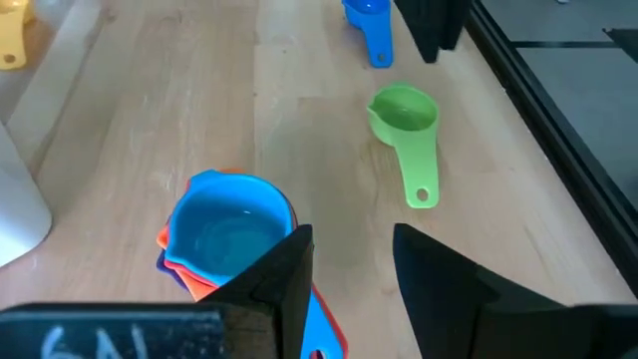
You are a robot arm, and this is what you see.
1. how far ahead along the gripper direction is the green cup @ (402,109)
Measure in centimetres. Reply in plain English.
In the pointing direction, the distance still to close between the jaws and the green cup @ (402,109) is 25.0 centimetres.
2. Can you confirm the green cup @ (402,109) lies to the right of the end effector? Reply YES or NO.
YES
